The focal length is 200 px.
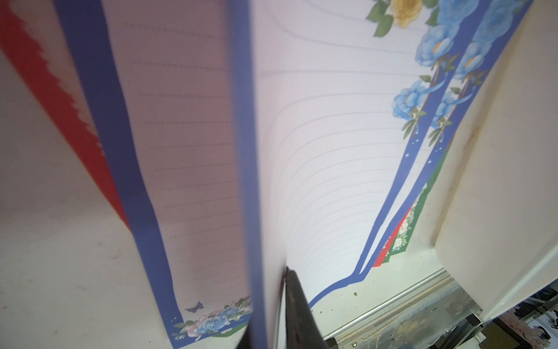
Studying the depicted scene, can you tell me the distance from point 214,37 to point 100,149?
60mm

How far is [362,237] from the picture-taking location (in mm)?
172

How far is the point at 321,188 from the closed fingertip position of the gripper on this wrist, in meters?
0.054

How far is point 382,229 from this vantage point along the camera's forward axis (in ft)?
0.584

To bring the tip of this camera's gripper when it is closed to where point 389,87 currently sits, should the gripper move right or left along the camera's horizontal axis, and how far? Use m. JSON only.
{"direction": "right", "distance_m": 0.056}

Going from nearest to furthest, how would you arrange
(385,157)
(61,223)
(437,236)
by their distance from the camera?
(61,223)
(385,157)
(437,236)

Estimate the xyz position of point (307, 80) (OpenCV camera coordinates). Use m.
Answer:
(0.011, -0.036, 0.082)

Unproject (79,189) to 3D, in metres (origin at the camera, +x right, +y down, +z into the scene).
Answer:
(-0.086, 0.007, 0.083)

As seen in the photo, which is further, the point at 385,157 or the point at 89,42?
the point at 385,157

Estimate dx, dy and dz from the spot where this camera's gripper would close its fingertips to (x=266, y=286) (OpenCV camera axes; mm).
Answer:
(-7, 4, 3)

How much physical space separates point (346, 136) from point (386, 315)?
14.12 inches

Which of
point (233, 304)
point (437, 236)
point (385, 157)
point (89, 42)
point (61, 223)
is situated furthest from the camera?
point (437, 236)

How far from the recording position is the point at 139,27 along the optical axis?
63mm

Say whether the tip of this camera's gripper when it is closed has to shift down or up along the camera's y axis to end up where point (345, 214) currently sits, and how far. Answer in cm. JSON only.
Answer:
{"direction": "up", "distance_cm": 2.1}

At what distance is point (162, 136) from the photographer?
8.1 centimetres

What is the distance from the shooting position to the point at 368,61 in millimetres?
89

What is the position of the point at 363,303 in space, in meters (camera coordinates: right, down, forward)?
(0.114, 0.169, 0.268)

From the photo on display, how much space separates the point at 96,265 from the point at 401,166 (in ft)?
0.636

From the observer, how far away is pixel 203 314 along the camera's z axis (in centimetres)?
15.6

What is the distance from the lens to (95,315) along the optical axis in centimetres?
12.0

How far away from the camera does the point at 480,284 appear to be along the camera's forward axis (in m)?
0.191

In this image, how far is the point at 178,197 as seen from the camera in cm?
9.8

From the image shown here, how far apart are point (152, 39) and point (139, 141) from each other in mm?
37

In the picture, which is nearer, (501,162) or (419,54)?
(419,54)

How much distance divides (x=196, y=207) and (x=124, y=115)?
0.051 metres

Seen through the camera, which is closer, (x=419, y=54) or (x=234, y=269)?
(x=419, y=54)

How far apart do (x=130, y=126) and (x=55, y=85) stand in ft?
0.073
